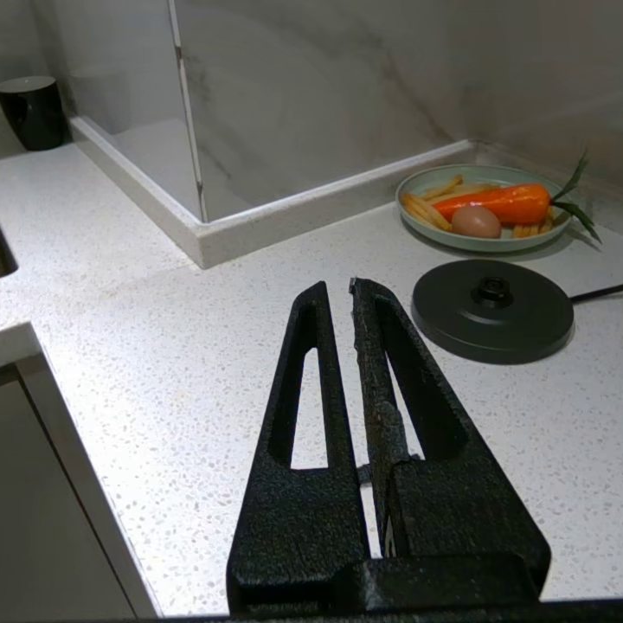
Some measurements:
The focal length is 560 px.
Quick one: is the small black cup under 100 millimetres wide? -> yes
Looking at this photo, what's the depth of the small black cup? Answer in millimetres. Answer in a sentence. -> The distance from the camera to the small black cup is 860 millimetres.
